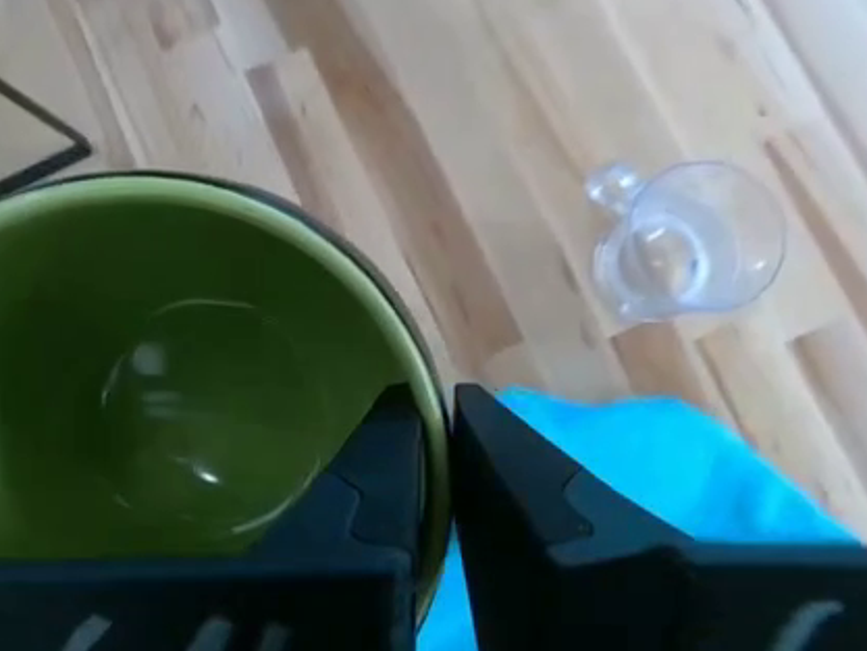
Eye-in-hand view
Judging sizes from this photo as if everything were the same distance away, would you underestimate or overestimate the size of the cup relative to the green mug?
underestimate
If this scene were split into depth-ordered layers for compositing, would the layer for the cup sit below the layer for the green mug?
yes
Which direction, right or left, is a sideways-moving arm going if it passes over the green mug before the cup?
right
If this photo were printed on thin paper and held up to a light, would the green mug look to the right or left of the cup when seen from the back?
right
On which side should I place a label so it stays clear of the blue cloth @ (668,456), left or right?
left
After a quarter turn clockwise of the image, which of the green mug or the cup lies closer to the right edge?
the cup
